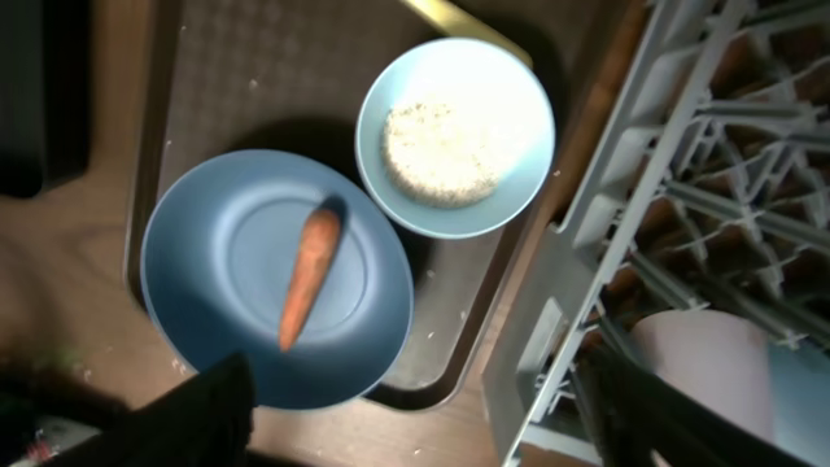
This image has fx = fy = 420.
I'm curious how wide the bowl at (459, 69) is. (in m) Leave out the unit.
=> 0.122
which one is more distant the carrot at (320, 228) or the bowl at (459, 69)
=> carrot
